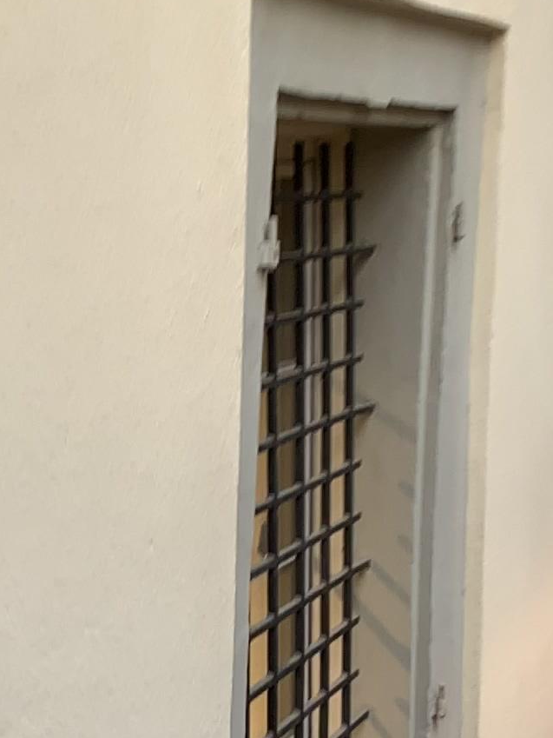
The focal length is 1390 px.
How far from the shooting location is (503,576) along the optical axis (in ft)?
10.3

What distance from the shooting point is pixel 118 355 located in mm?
1553

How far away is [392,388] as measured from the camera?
284cm

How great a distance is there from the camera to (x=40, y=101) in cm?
136

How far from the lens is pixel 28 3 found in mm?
1325

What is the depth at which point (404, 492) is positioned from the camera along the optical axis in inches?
114

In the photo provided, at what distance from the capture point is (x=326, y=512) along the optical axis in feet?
8.69

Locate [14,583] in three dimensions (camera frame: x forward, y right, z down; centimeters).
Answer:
(141, -27, 22)

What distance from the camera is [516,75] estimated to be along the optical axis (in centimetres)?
289

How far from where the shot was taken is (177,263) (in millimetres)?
1650
